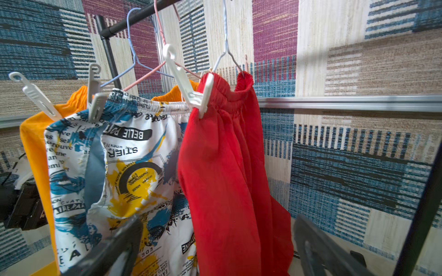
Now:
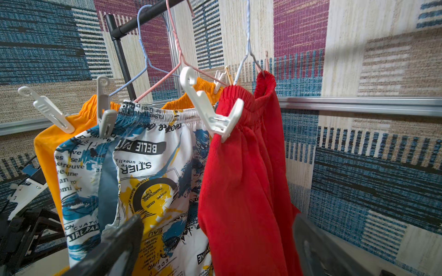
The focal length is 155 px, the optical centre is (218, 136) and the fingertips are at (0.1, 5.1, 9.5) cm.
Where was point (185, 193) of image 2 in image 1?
[170, 181]
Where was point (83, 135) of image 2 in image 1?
[73, 117]
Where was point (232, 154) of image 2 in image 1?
[209, 128]
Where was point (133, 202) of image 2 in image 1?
[119, 185]
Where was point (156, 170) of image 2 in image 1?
[142, 155]
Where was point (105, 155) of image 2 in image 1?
[93, 139]
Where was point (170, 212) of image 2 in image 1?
[155, 197]
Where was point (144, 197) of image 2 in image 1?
[130, 180]
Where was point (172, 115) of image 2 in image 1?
[158, 106]
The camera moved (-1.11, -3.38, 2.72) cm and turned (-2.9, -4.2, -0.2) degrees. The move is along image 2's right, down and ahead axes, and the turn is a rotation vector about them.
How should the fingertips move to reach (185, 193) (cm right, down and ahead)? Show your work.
In image 1: (170, 181)
Lens distortion: small
Corrected for the turn = (170, 181) rotated by (2.9, 4.2, 0.2) degrees = (183, 172)
Shift in y = 172 - 193 = -21 px
Pixels from centre = 172 - 136 = 36 px
Depth = (focal length * move down - pixels from centre * move ahead) / shift = (155 * (-3.38) - 36 * 2.72) / (-21) = (-523.9 - 97.92) / (-21) = -621.82 / (-21) = 29.6 cm
Right of the camera: about -6.2 cm
Down from the camera: about 10.1 cm
Offset = (right, down, depth) - fingertips = (-6.2, 10.1, 29.6) - (0.1, 5.1, 9.5) = (-6.3, 5.0, 20.1) cm
Between the fingers? no
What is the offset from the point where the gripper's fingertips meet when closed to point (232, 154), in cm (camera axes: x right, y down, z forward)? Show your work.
In image 1: (209, 128)
Lens distortion: small
Corrected for the turn = (209, 128) rotated by (2.9, 4.2, 0.2) degrees = (220, 120)
Shift in y = 120 - 154 = -34 px
Pixels from centre = 120 - 136 = -16 px
Depth = (focal length * move down - pixels from centre * move ahead) / shift = (155 * (-3.38) - (-16) * 2.72) / (-34) = (-523.9 - (-43.52)) / (-34) = -480.38 / (-34) = 14.1 cm
Right of the camera = (x - centre x) * depth / focal length = (232 - 218) * 14.1 / 155 = 1.3 cm
Down from the camera = (y - centre y) * depth / focal length = (154 - 136) * 14.1 / 155 = 1.6 cm
Offset = (right, down, depth) - fingertips = (1.3, 1.6, 14.1) - (0.1, 5.1, 9.5) = (1.2, -3.5, 4.6) cm
Between the fingers? no
